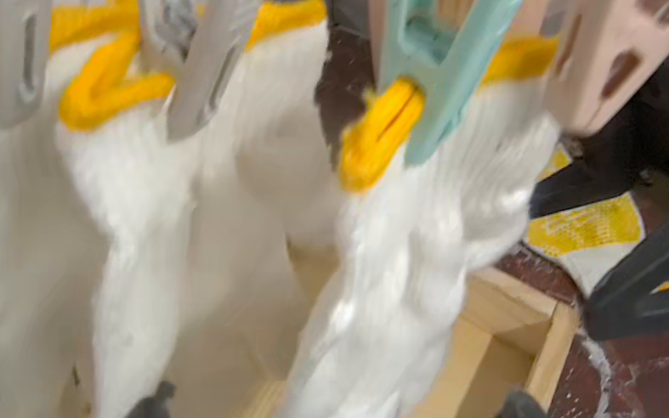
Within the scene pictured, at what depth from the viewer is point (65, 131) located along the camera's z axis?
0.437 ft

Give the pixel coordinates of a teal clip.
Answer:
(449, 52)

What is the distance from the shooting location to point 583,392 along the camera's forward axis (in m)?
0.430

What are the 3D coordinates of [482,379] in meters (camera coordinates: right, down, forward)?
(0.104, 0.108, 0.428)

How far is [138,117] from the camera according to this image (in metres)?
0.143

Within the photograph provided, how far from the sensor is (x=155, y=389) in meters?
0.172

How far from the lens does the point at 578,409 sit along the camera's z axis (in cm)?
42.2

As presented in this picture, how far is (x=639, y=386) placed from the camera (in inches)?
17.10

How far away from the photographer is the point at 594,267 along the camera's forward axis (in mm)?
490

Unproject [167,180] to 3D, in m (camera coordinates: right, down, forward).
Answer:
(-0.045, -0.008, 0.154)

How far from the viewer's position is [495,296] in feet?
1.402
